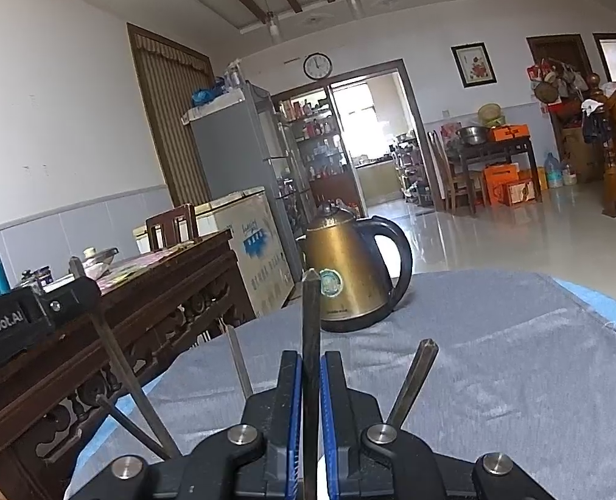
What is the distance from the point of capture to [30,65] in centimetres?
140.6

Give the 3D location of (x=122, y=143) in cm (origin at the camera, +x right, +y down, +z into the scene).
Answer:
(-120.8, -70.3, 216.4)

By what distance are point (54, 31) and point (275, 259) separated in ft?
7.276

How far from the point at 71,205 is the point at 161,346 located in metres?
1.352

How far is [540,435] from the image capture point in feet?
0.923

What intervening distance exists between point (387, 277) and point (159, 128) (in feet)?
8.348

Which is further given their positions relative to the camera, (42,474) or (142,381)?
(142,381)

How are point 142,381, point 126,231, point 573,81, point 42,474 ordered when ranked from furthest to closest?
1. point 573,81
2. point 126,231
3. point 142,381
4. point 42,474

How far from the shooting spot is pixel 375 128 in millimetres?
4633

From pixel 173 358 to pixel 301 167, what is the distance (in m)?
3.651

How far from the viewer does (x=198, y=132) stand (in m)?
3.031

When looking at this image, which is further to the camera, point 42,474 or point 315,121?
point 315,121

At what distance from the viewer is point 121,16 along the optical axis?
2278 millimetres

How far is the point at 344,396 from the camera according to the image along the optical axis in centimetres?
9.4

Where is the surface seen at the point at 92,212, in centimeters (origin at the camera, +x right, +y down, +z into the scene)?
(-117.8, -21.4, 180.4)

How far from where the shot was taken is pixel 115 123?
2.111 m

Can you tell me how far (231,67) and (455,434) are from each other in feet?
10.541

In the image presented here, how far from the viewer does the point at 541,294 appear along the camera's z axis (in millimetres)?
553

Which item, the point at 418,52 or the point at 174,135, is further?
the point at 418,52

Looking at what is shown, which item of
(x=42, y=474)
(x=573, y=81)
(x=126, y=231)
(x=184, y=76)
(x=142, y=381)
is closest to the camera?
(x=42, y=474)

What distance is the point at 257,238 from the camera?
7.988 ft

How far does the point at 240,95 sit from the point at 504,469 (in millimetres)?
3181

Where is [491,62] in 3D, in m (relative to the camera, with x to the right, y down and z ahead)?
(2.317, -2.388, 3.897)
